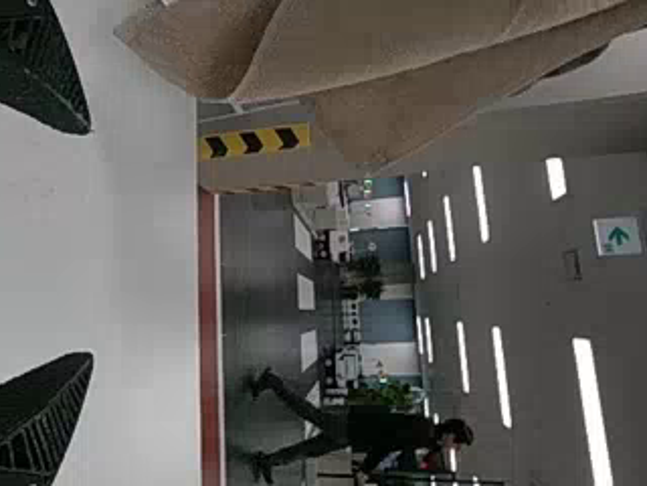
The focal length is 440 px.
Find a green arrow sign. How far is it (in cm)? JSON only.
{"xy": [619, 237], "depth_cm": 262.6}
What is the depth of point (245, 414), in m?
3.503
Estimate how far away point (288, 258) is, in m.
6.039
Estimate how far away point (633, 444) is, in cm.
295.5
